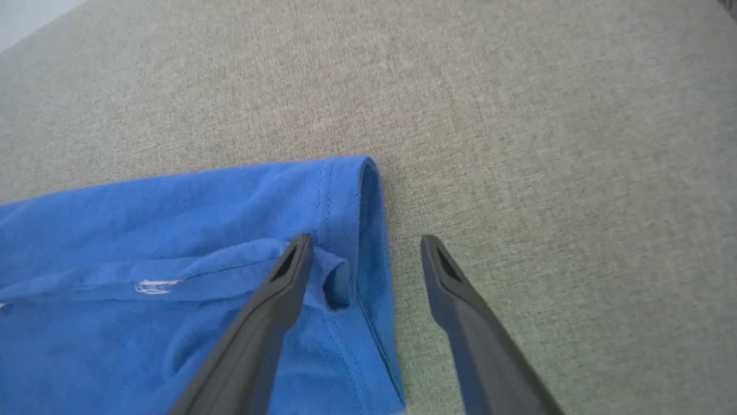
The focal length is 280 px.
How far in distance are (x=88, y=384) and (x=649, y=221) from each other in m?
0.283

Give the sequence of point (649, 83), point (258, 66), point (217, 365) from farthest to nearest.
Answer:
1. point (258, 66)
2. point (649, 83)
3. point (217, 365)

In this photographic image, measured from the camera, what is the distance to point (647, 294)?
0.113 meters

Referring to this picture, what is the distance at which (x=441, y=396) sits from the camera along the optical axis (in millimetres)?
122

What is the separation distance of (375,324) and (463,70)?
0.132 meters

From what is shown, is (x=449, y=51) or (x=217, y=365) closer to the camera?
(x=217, y=365)

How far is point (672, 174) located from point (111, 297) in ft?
0.889

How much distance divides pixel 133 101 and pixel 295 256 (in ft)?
0.600

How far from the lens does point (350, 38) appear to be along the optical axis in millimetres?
164

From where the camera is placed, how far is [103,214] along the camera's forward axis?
0.150m

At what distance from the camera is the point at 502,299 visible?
0.121m

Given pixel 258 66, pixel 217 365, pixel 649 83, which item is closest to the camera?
pixel 217 365

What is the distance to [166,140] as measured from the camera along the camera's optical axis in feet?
0.551

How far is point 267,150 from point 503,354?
140 mm

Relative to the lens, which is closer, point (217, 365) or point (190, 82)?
point (217, 365)

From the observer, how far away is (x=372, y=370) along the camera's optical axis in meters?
0.118

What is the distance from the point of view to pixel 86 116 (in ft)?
0.625

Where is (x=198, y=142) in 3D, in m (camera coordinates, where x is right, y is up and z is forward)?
(-0.098, 0.038, 0.163)

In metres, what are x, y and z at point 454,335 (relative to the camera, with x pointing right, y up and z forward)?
(0.023, -0.034, 0.074)

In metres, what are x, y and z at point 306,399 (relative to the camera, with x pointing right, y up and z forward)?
(-0.026, -0.084, 0.122)

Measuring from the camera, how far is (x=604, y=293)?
0.378ft

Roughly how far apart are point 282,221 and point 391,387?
84mm

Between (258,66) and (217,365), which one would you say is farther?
(258,66)
